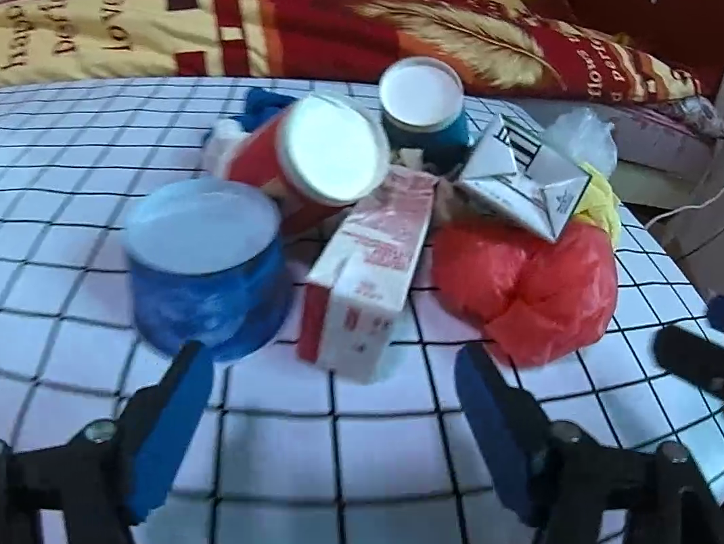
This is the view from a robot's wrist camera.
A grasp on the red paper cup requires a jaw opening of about 6.1 cm.
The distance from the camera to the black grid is 12.5 cm.
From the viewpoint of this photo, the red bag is 17.0 cm away.
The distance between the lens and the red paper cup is 17.1 cm.
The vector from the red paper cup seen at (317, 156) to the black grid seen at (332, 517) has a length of 14.2 cm.
